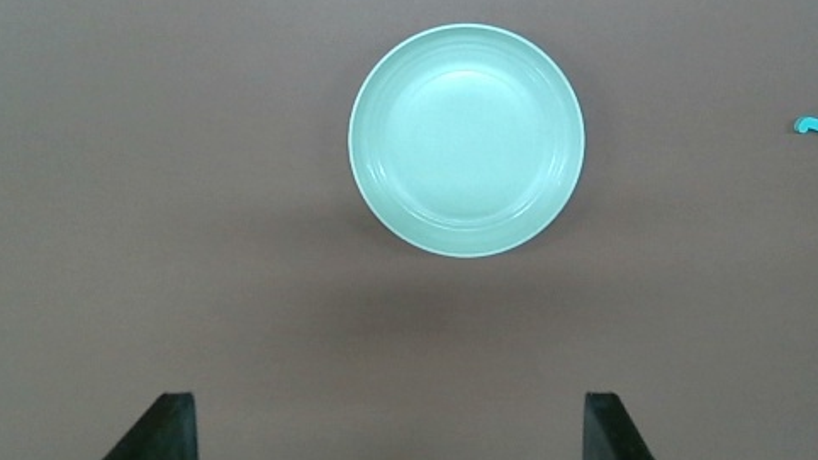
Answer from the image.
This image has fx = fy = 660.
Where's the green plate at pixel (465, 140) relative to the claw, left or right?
right
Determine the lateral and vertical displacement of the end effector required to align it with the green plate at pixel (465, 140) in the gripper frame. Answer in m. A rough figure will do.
right 0.04; up 0.04
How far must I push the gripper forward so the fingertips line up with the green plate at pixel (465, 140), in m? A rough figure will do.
0.41
